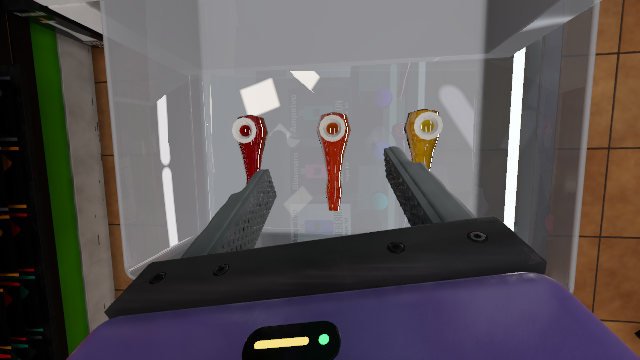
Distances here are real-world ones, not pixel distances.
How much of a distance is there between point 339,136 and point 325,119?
0.021 metres

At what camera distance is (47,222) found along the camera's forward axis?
1.164 metres

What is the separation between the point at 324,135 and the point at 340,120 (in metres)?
0.021

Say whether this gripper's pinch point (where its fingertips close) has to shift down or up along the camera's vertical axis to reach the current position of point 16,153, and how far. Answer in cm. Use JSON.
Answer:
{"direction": "up", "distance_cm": 8.5}

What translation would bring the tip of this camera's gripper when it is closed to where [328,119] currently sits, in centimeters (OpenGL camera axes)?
(0.3, 5.4, -5.5)

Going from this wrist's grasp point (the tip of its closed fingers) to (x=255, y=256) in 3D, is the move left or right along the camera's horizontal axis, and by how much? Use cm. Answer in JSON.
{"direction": "left", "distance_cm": 2.5}

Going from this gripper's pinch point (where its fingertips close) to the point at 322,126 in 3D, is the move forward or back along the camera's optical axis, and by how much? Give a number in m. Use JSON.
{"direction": "forward", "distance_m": 0.056}

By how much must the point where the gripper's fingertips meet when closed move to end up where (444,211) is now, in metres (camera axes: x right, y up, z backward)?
(0.041, -0.017, 0.092)

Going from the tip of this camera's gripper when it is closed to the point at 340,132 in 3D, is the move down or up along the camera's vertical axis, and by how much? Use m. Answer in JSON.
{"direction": "up", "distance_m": 0.041}

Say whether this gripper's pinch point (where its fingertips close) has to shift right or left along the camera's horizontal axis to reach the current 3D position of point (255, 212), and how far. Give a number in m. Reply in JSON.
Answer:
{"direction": "left", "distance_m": 0.044}

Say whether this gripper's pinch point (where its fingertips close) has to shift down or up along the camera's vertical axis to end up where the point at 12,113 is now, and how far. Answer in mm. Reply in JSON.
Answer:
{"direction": "up", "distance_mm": 217}

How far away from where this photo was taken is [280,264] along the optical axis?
0.069 m

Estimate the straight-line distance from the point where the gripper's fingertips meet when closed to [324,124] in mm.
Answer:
74

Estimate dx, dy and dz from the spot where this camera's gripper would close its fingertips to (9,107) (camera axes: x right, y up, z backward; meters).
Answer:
(-1.039, 0.236, -0.636)

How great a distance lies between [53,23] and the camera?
1102 mm

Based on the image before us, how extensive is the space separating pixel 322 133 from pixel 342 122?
0.022m

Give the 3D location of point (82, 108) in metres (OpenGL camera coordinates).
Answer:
(-1.268, 0.382, -1.318)

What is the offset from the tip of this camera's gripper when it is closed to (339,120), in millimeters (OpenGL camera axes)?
(13, 53, -53)

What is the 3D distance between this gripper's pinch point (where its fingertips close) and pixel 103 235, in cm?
180.0

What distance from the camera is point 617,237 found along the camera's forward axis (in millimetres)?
1132
